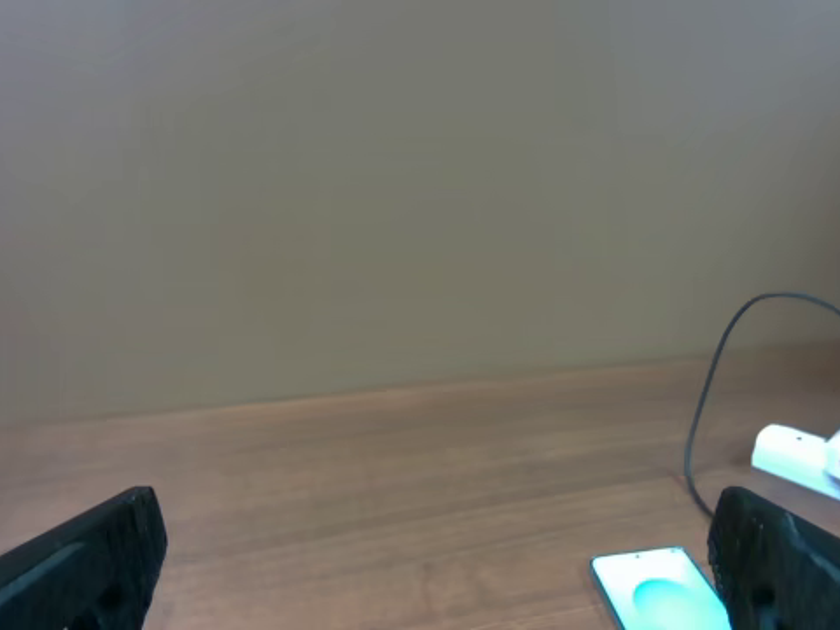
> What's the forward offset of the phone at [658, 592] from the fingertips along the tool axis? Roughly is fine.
17 centimeters
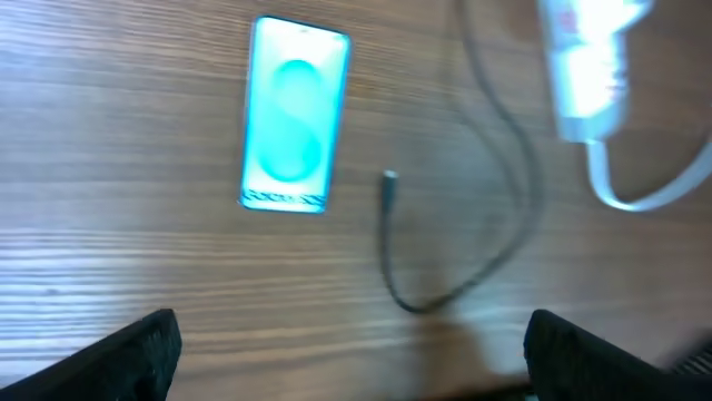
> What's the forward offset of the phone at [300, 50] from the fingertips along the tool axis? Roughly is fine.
22 centimeters
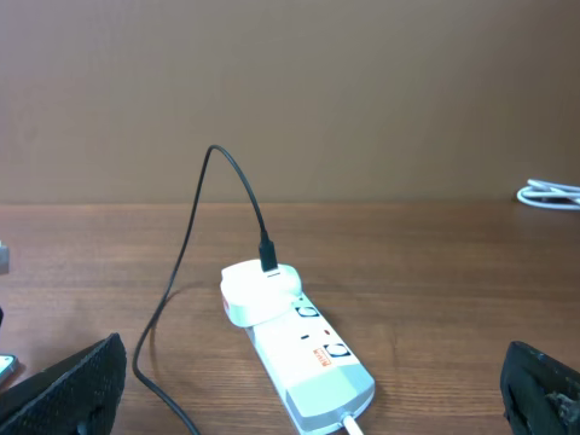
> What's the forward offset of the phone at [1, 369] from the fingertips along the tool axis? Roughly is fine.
17 centimeters
